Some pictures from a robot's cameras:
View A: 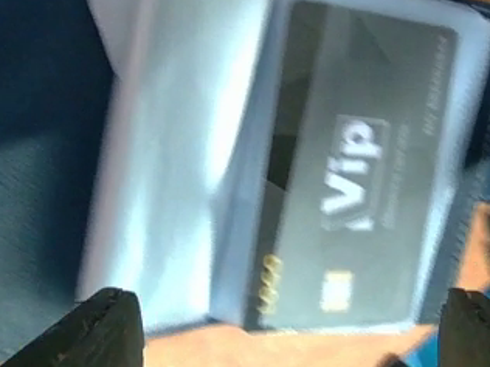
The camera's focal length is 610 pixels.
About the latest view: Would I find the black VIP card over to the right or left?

Right.

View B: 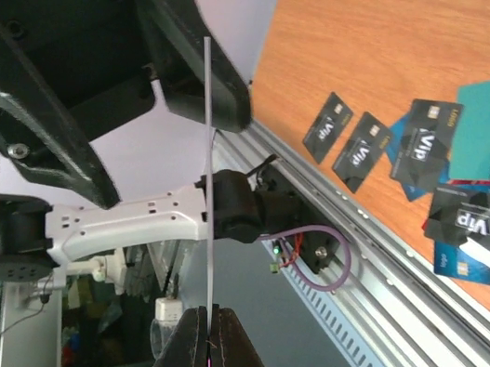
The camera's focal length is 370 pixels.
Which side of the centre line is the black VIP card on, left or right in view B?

Right.

